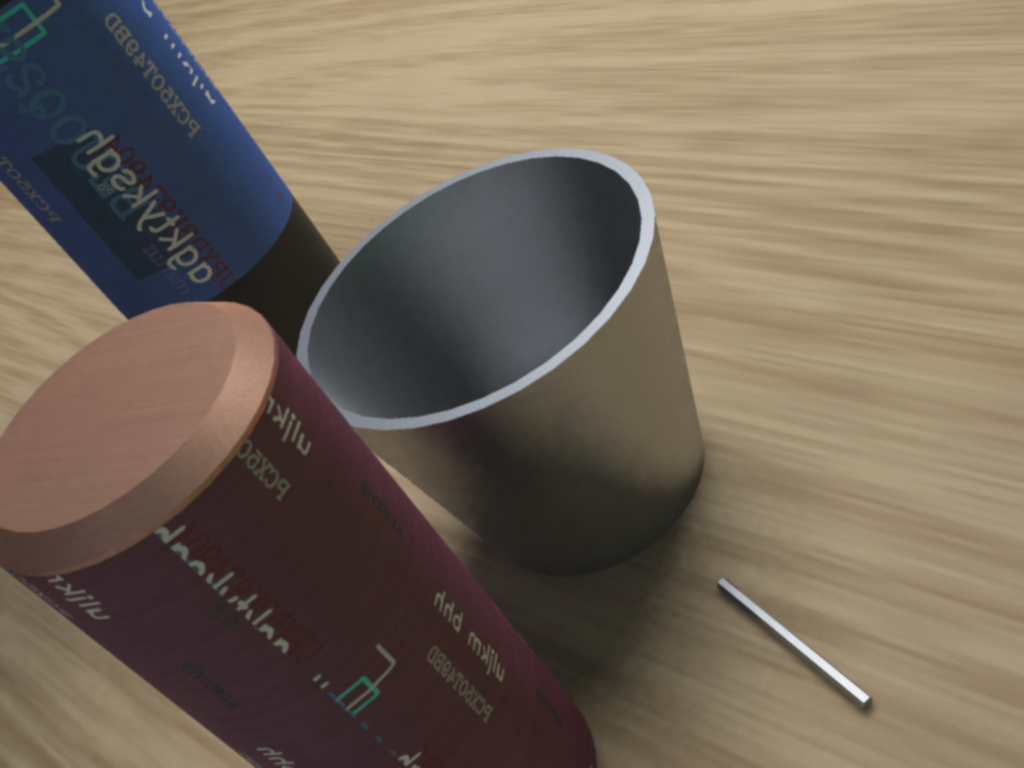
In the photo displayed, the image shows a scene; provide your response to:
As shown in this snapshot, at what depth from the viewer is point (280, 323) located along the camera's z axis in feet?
1.307

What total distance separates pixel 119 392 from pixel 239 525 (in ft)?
0.102

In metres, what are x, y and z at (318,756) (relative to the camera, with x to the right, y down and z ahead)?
(-0.032, 0.062, 0.186)

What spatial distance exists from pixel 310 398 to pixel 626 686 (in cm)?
12.1

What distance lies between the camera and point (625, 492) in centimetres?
26.0

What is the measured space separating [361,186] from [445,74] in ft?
0.259

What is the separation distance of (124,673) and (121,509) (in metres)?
0.206

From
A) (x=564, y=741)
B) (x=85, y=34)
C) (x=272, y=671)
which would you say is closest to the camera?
(x=272, y=671)

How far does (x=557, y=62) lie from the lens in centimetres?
47.9

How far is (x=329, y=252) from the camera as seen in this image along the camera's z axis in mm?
423

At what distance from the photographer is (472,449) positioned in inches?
9.20

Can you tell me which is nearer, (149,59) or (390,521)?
(390,521)

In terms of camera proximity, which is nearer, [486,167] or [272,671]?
[272,671]

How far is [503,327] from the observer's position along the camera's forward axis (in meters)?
0.310

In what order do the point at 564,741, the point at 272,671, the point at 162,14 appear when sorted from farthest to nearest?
the point at 162,14 > the point at 564,741 > the point at 272,671

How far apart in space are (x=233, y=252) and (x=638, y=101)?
0.164m

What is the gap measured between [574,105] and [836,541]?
246mm

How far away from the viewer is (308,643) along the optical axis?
0.171 meters

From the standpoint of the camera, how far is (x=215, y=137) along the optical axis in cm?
36.9

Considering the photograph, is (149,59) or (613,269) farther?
(149,59)

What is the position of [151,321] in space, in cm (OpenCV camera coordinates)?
(-5.8, -1.0, 18.1)

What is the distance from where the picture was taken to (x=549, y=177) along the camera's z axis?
28.2cm

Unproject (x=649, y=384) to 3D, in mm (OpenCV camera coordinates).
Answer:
(30, 0, 247)
